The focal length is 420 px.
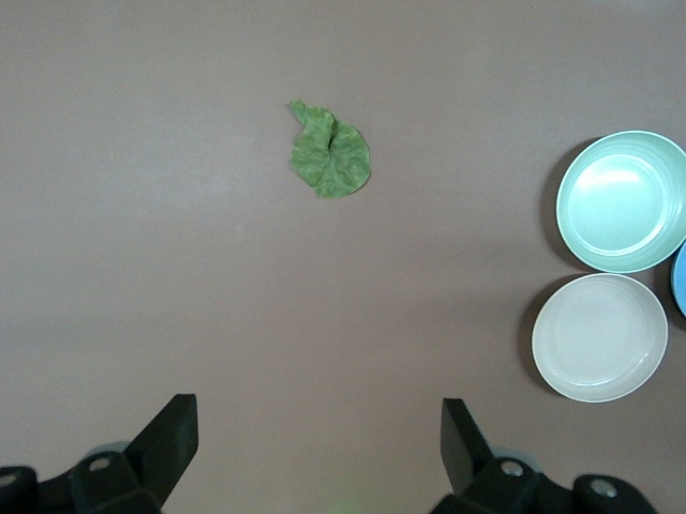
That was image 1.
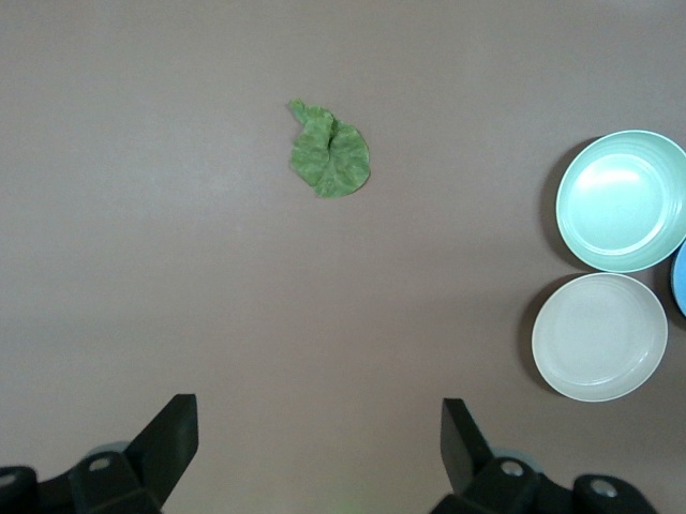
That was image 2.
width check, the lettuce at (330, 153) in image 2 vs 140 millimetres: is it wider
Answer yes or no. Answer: no
